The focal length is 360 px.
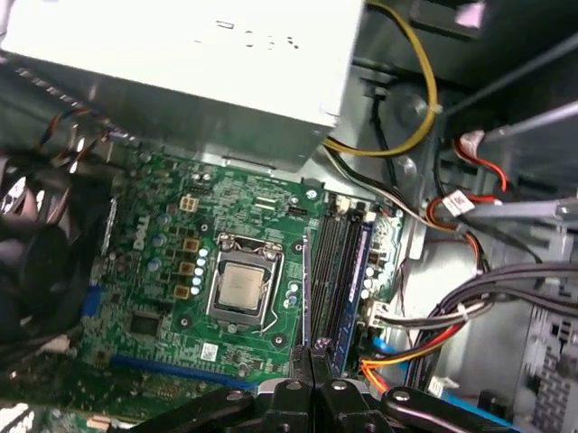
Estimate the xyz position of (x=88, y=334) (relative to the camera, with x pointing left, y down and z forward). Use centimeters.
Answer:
(15.3, 8.7, 27.2)

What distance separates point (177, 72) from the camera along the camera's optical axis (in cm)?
13.7

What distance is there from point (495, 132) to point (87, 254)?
0.873 ft

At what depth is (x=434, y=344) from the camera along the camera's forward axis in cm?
23.7

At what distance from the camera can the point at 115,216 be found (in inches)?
10.72

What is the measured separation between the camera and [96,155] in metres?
0.236

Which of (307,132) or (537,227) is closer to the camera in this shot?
(307,132)

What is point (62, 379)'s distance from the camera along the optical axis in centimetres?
22.8

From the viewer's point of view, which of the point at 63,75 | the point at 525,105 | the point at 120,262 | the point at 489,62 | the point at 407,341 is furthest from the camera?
the point at 407,341

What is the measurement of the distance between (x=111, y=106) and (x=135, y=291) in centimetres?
14.5

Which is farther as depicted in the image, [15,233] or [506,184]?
[506,184]

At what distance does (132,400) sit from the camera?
0.222 m

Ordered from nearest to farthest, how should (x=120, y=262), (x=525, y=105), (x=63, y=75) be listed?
(x=63, y=75)
(x=525, y=105)
(x=120, y=262)

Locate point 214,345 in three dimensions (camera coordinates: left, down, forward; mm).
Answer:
(57, 97, 278)

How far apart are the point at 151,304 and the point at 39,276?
11.1 cm

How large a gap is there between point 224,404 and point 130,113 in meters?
0.164

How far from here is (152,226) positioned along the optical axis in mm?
275

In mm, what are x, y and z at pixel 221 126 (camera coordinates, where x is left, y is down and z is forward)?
(34, -49, 184)

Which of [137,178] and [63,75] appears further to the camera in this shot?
[137,178]

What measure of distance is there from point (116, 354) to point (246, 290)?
111 millimetres

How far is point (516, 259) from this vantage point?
0.798 ft

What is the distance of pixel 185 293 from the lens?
27.0cm
